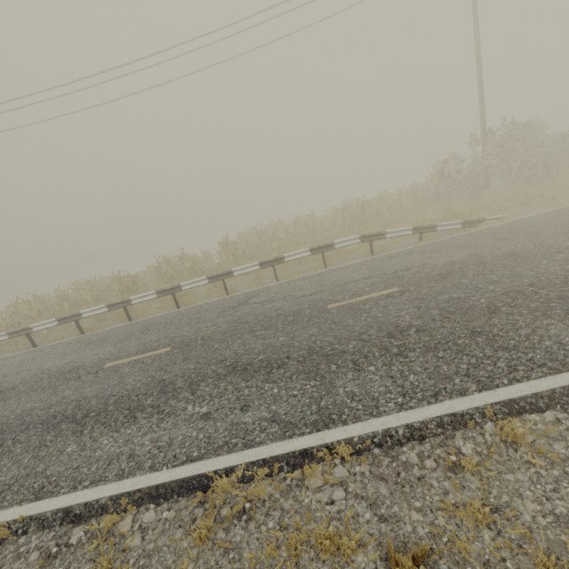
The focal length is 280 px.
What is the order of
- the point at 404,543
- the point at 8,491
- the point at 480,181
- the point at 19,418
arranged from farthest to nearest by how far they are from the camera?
the point at 480,181
the point at 19,418
the point at 8,491
the point at 404,543

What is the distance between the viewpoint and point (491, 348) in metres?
4.25

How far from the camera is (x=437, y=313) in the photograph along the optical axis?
5.46 meters

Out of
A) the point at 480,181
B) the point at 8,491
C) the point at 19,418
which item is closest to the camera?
the point at 8,491

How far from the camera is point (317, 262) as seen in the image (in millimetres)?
12406

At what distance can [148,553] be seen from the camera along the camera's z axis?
9.93 ft

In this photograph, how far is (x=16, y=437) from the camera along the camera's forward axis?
5316 mm

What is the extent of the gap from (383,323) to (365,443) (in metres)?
2.65

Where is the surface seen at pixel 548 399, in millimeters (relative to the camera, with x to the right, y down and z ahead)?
(3130, 1363, 3367)

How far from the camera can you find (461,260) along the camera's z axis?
7.61m

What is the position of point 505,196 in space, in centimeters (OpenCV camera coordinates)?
(1120, -448, 1442)

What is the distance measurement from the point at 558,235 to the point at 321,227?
11.3 m

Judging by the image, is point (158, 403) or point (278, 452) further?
point (158, 403)

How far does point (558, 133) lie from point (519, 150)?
15.9ft

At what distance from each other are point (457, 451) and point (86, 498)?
4.64m

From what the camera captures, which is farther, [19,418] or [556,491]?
[19,418]

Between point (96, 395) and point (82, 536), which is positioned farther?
point (96, 395)

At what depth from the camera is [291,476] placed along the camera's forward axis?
3.33m

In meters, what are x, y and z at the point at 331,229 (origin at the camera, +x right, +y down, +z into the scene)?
(2.97, -3.48, 18.11)

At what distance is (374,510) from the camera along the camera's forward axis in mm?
2840

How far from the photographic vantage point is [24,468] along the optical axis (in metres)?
4.50
